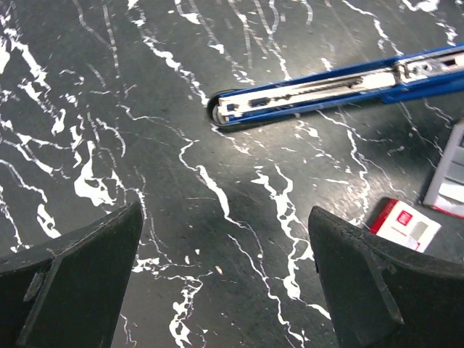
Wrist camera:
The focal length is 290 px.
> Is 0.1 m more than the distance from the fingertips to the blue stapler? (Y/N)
N
